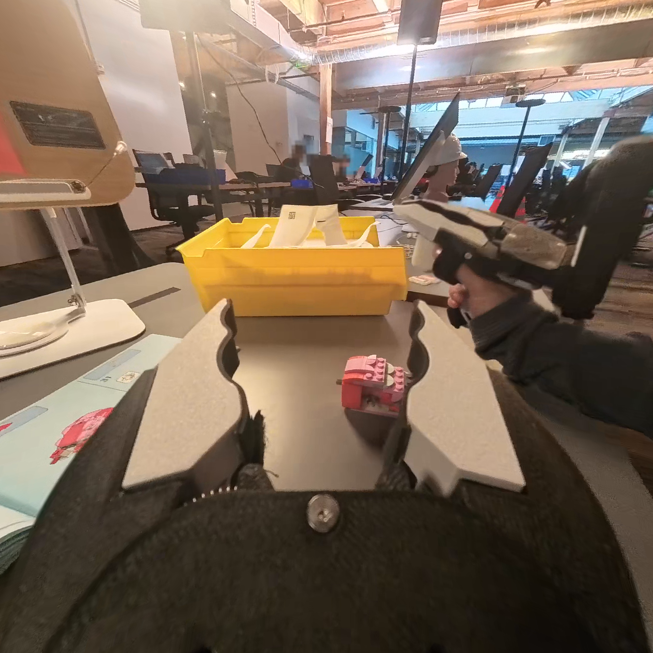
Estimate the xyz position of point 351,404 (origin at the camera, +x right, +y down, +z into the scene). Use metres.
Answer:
(0.021, 0.065, 0.226)

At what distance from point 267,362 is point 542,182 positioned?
551.2 cm

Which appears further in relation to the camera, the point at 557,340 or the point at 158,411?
the point at 557,340

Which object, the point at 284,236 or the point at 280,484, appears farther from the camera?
the point at 284,236

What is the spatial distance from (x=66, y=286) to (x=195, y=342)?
124.81 inches

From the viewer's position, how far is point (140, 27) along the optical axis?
3908 mm

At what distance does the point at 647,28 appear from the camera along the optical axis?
12.106 feet

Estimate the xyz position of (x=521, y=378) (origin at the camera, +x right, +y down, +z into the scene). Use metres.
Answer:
(0.183, 0.049, 0.258)

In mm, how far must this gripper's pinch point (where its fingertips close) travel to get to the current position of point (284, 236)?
311

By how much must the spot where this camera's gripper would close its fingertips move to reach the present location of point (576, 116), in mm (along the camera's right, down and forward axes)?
(4526, -3790, 4812)

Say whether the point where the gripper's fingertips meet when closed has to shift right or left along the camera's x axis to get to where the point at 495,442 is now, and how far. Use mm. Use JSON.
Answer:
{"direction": "right", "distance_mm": 41}

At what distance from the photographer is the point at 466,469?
6.1cm

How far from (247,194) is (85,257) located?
2182 mm

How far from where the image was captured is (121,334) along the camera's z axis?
34.0 cm

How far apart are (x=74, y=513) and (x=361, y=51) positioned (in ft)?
21.25

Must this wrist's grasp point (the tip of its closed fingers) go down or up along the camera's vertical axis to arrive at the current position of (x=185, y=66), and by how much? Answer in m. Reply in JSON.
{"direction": "up", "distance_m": 4.652}

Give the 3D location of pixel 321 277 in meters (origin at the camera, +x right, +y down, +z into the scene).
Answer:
(-0.006, -0.065, 0.360)

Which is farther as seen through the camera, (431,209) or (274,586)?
(431,209)

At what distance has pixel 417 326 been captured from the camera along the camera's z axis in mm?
122

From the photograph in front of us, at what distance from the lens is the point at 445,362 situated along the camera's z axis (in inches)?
3.60

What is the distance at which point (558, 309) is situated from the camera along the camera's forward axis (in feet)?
0.80

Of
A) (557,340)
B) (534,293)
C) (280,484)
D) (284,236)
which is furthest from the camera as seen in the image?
(284,236)

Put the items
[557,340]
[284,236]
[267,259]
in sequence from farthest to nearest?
1. [284,236]
2. [267,259]
3. [557,340]

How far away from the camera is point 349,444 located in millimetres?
210

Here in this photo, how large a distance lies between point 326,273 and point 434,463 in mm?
310

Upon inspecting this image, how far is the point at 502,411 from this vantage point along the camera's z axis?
75mm

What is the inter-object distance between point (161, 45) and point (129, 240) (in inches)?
155.89
